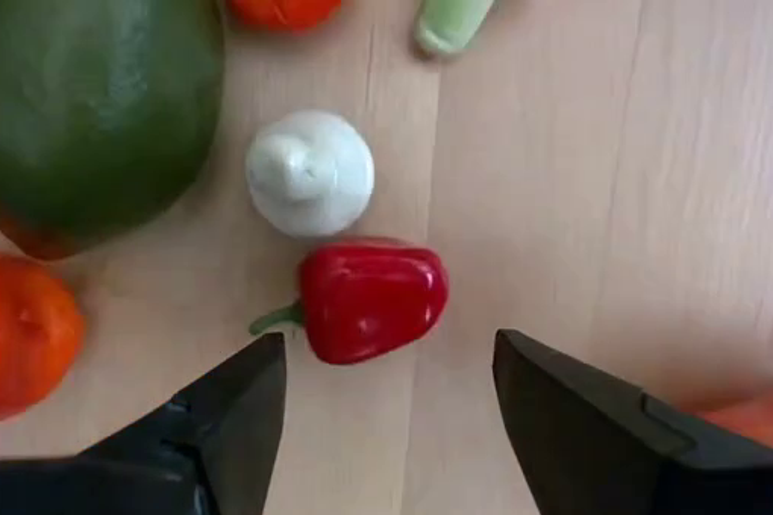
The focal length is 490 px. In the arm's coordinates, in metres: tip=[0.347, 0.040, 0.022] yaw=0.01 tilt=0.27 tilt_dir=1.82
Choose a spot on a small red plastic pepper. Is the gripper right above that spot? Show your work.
Small red plastic pepper: at (372, 297)
Where the gripper would land: (385, 354)
Error right in the picture ≈ -0.004 m
Error up in the picture ≈ 0.013 m
Picture right, in the arm's axes = (cos(yaw), sin(yaw)) = (cos(0.01), sin(0.01)) = (1.000, 0.010)
Picture up, in the arm's axes = (-sin(yaw), cos(yaw)) = (-0.010, 1.000)
Move = error right × picture right + error up × picture up = -0.004 × (1.000, 0.010) + 0.013 × (-0.010, 1.000) = (-0.004, 0.013) m
Target = tip + move = (0.347, 0.040) + (-0.004, 0.013) = (0.343, 0.053) m
Length of the move = √((-0.004)² + 0.013²) = 0.014 m
Lined up (within 0.02 m)? 0.014 < 0.02, so yes
